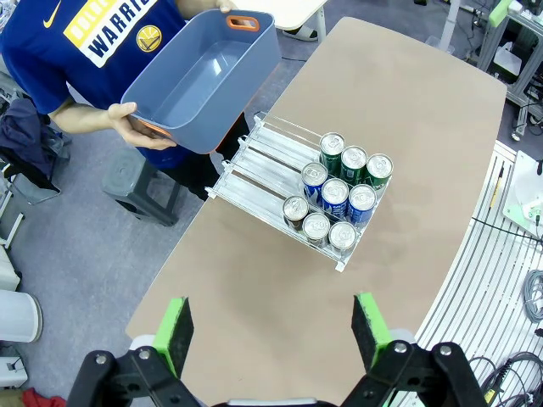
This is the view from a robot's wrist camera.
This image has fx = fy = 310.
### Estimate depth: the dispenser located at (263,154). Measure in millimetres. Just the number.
771

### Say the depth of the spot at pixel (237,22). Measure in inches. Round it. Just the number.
21

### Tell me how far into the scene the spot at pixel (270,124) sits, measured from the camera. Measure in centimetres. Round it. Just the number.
80

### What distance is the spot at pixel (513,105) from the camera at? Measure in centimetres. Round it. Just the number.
151

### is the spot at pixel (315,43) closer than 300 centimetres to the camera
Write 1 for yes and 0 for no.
1

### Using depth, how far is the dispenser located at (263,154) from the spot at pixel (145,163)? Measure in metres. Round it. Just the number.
0.92

